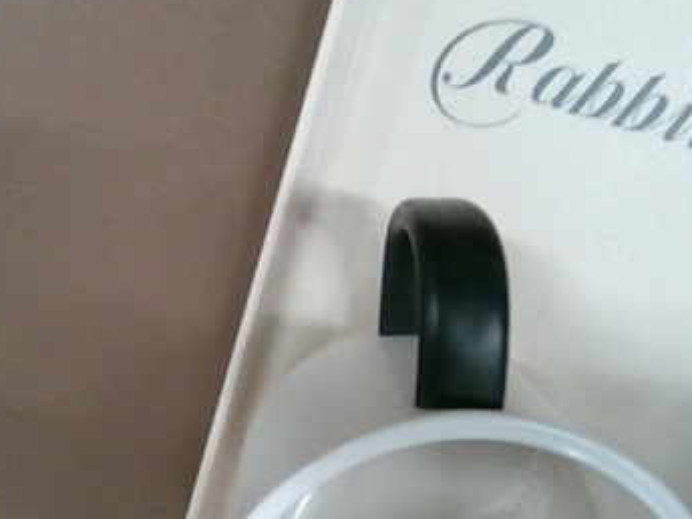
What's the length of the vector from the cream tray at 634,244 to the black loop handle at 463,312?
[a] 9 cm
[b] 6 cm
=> a
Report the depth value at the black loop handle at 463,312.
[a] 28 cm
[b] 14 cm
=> b
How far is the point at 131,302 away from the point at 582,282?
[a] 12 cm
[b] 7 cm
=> a
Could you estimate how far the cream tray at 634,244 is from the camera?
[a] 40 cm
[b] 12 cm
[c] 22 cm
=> c
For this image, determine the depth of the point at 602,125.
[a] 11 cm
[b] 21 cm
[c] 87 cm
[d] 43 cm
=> b
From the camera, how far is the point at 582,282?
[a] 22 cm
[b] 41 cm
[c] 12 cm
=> a
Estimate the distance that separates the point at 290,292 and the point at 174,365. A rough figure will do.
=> 4 cm
